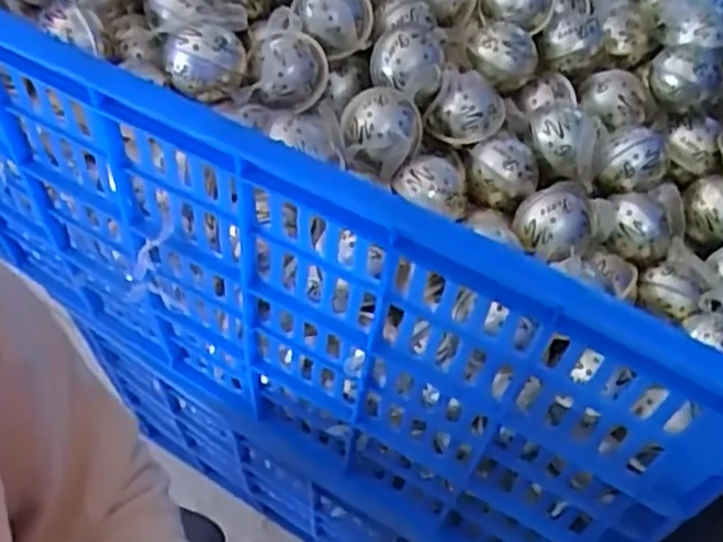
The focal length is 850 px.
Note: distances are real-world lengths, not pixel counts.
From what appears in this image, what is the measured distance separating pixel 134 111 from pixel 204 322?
244mm

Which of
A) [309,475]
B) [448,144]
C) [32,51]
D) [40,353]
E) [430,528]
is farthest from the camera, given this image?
[309,475]

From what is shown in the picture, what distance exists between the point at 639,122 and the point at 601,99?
0.114ft

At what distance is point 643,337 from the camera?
414 millimetres

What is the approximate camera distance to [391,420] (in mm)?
648

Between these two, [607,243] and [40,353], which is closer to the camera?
[40,353]

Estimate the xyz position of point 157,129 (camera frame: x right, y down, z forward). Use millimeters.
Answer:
(-115, -80, 485)

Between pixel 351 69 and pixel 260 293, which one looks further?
pixel 351 69

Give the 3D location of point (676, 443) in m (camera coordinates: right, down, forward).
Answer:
(0.181, 0.099, 0.485)

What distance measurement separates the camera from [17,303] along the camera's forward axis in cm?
31.7

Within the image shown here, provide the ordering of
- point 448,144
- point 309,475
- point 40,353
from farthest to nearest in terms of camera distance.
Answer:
point 309,475, point 448,144, point 40,353

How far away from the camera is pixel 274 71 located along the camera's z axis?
61.4 cm

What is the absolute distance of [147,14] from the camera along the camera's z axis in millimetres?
634

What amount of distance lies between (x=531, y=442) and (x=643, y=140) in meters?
0.24

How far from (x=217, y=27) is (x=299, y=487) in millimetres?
492

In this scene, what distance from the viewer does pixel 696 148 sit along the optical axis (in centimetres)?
65.4

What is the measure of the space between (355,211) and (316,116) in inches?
7.79

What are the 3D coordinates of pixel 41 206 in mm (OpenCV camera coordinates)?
(-256, -52, 692)

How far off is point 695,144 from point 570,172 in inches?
4.23

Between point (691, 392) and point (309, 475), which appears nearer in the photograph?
point (691, 392)

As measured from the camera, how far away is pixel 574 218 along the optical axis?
578mm

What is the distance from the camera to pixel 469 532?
2.375 feet

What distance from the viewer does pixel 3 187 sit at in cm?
70.5
